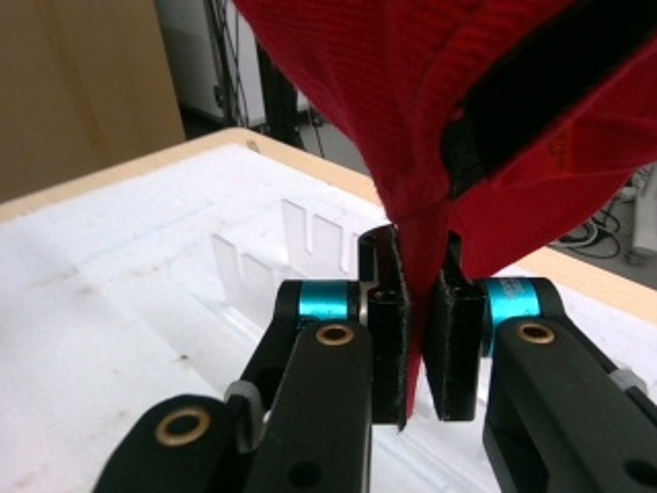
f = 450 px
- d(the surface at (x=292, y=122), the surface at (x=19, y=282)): 1.157 m
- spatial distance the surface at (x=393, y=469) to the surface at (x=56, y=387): 0.222 m
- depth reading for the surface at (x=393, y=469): 0.239 m
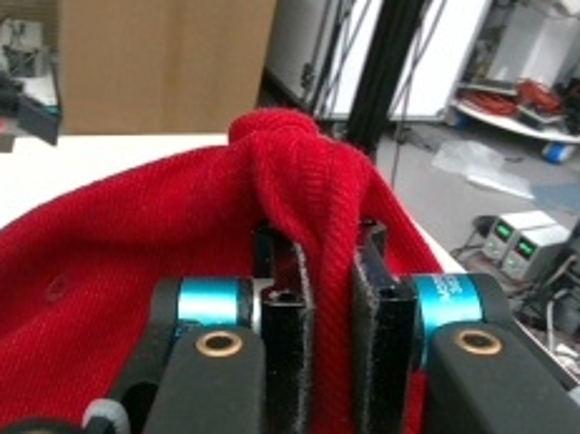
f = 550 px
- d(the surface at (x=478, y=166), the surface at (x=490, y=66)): 0.896 m
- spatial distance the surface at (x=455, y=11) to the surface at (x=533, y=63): 0.825 m
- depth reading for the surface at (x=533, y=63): 2.995 m
